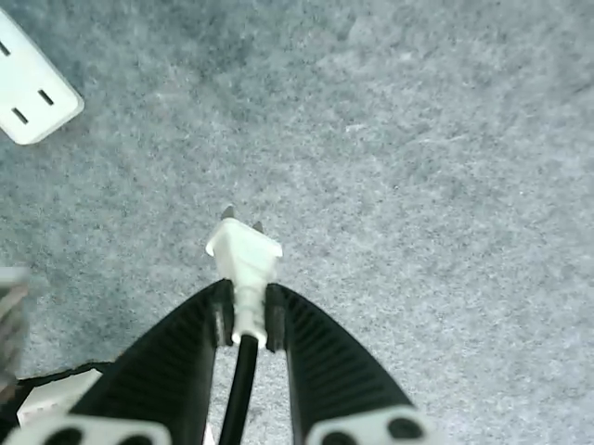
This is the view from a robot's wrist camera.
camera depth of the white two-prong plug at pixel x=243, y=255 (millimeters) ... 136
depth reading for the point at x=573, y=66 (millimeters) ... 172
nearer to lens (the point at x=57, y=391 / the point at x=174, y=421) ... point at x=174, y=421
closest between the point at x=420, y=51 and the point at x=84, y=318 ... point at x=420, y=51
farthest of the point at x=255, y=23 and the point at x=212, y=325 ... point at x=255, y=23
